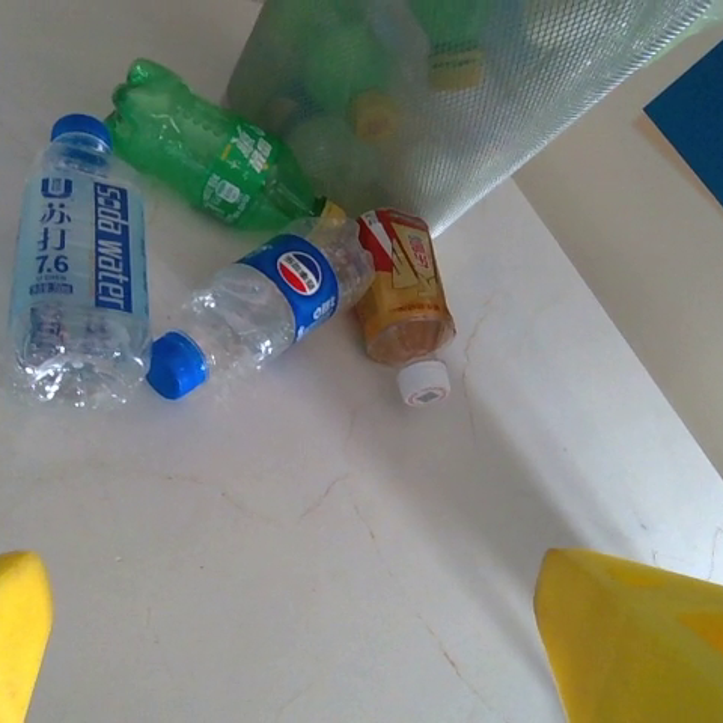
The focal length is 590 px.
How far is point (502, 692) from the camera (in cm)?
31.3
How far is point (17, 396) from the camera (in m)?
0.27
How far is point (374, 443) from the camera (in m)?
0.36
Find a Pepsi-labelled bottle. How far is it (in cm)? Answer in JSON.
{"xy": [268, 309], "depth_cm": 30.1}
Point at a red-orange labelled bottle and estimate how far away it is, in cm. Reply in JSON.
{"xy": [402, 288], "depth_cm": 37.1}
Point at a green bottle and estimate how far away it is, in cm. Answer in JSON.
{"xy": [214, 143], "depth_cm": 34.7}
